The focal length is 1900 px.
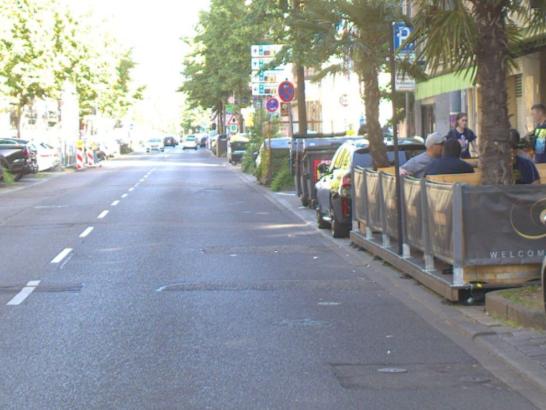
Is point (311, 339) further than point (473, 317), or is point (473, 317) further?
point (473, 317)

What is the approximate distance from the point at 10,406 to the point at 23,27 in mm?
51912

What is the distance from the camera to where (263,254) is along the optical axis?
23745 millimetres

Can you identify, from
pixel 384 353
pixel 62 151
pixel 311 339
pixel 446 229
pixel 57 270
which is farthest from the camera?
pixel 62 151

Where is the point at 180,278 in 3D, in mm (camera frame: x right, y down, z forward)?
(-957, 755, 19592)

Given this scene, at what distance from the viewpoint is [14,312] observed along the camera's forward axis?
53.2ft

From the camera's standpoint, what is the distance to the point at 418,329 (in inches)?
581

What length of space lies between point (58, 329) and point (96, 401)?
4089 millimetres

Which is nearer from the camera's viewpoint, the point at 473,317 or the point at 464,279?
the point at 473,317

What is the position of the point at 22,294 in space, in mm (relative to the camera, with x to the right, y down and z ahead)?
(-2392, 848, 18084)

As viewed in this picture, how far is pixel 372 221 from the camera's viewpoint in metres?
26.4

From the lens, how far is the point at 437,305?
16.8 metres

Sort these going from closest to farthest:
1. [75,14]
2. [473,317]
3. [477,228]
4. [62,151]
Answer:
1. [473,317]
2. [477,228]
3. [75,14]
4. [62,151]

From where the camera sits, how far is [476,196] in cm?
1662

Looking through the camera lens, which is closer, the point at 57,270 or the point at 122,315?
the point at 122,315

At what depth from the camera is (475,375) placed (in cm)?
1219

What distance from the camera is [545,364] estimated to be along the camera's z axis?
40.4ft

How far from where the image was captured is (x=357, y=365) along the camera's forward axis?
1260cm

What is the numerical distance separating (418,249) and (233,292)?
2.94 meters

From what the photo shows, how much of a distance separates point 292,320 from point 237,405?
500cm

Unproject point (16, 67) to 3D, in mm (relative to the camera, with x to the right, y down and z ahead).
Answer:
(-9931, -5285, 73141)

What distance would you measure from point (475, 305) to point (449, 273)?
4.85 feet

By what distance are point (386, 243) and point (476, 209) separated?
23.6ft
